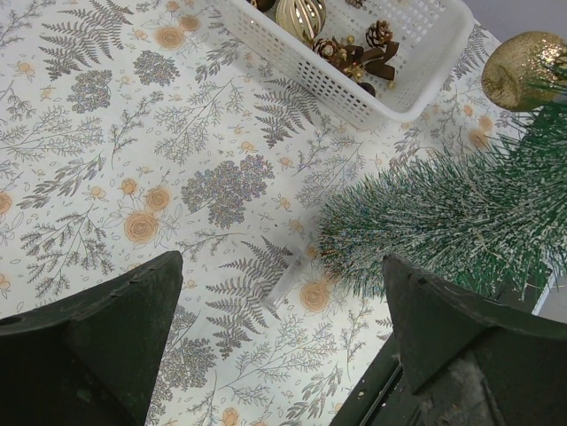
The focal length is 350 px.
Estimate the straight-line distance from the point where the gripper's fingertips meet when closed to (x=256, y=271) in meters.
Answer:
0.303

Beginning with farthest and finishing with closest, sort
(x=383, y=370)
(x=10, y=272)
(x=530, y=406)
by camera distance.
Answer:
(x=383, y=370), (x=10, y=272), (x=530, y=406)

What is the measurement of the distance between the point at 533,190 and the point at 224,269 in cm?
34.1

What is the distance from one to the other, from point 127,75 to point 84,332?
48.8cm

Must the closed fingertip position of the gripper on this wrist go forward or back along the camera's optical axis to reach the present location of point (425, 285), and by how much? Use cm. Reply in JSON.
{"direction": "back", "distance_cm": 4.4}

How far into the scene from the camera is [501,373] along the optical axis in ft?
0.224

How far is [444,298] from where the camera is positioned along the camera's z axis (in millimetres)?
94

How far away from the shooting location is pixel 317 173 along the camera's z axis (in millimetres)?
505

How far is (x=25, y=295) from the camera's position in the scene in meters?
0.379

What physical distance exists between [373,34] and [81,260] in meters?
0.541

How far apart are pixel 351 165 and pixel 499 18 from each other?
0.475m

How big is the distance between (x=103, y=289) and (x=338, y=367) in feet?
1.308

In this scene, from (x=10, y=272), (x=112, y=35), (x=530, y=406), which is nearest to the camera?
(x=530, y=406)

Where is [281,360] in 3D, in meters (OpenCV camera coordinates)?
(-0.004, 0.178, 0.424)

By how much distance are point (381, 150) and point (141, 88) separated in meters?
0.365

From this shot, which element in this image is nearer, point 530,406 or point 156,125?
point 530,406

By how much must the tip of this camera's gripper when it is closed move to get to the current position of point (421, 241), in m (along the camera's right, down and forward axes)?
(0.101, -0.001, 0.100)

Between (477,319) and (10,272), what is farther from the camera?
(10,272)

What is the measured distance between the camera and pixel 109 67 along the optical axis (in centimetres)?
47.3

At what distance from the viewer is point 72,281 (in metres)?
0.393

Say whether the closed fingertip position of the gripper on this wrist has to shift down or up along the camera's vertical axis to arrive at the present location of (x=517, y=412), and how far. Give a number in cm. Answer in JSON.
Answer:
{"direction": "down", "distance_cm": 1.9}

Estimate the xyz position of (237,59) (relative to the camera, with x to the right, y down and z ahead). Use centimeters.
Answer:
(-7.2, -24.0, 52.5)

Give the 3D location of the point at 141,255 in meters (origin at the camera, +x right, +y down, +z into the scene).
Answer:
(-0.174, 0.047, 0.419)

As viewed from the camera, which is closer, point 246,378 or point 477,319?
point 477,319

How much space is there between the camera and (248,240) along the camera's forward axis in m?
0.454

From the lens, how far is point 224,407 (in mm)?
396

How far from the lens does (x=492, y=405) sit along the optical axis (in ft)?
0.237
